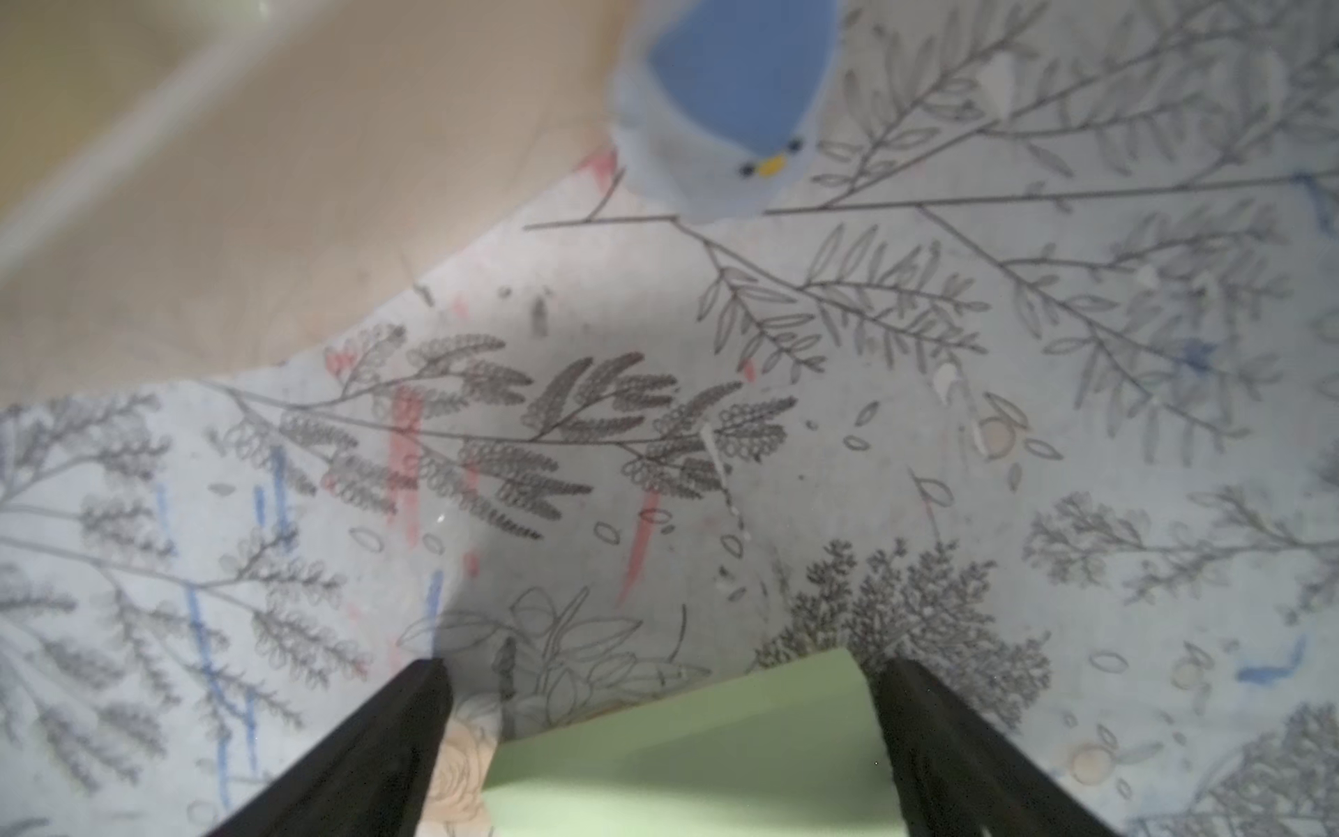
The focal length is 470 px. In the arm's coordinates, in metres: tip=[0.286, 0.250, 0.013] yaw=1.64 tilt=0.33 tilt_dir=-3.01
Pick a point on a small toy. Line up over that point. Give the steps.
Small toy: pixel (722, 74)
Spot straight below the gripper: (666, 679)
Error right in the image ≈ 0.006 m
Error up in the image ≈ 0.090 m
Image right, in the arm's axes = (cos(yaw), sin(yaw)) = (cos(1.64), sin(1.64)) = (-0.069, 0.998)
Image up, in the arm's axes = (-sin(yaw), cos(yaw)) = (-0.998, -0.069)
Move = error right × image right + error up × image up = 0.006 × (-0.069, 0.998) + 0.090 × (-0.998, -0.069) = (-0.090, 0.000) m
Target = tip + move = (0.286, 0.250) + (-0.090, 0.000) = (0.196, 0.250) m
Length of the move = √((-0.090)² + 0.000²) = 0.090 m
Lined up before moving (within 0.02 m)? 0.090 ≥ 0.02, so no
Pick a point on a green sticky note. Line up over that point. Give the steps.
Green sticky note: pixel (755, 754)
Spot straight below the gripper: (666, 679)
Error right in the image ≈ 0.018 m
Error up in the image ≈ -0.007 m
Image right, in the arm's axes = (cos(yaw), sin(yaw)) = (cos(1.64), sin(1.64)) = (-0.069, 0.998)
Image up, in the arm's axes = (-sin(yaw), cos(yaw)) = (-0.998, -0.069)
Move = error right × image right + error up × image up = 0.018 × (-0.069, 0.998) + (-0.007) × (-0.998, -0.069) = (0.006, 0.018) m
Target = tip + move = (0.286, 0.250) + (0.006, 0.018) = (0.292, 0.268) m
Length of the move = √(0.006² + 0.018²) = 0.019 m
Lined up before moving (within 0.02 m)? 0.019 < 0.02, so yes
